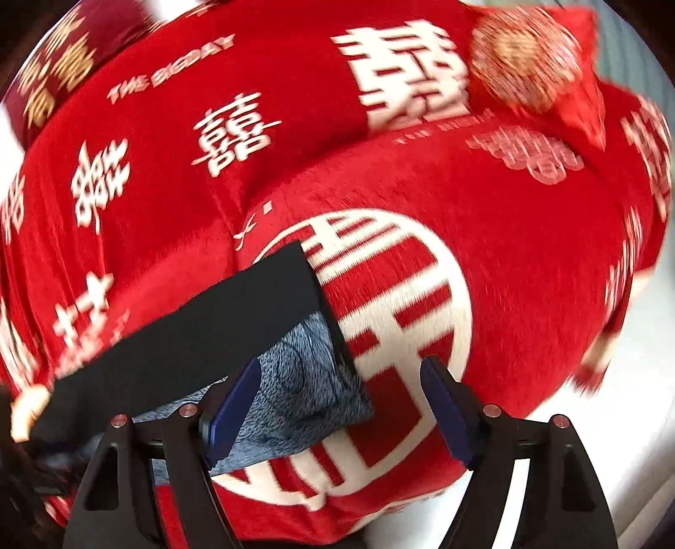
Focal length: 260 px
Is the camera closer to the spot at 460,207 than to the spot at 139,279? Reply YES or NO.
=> YES
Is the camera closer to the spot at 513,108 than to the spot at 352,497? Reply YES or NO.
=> NO
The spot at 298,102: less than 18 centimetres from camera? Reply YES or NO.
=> NO
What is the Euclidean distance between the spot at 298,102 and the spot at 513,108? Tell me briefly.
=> approx 46.8 centimetres
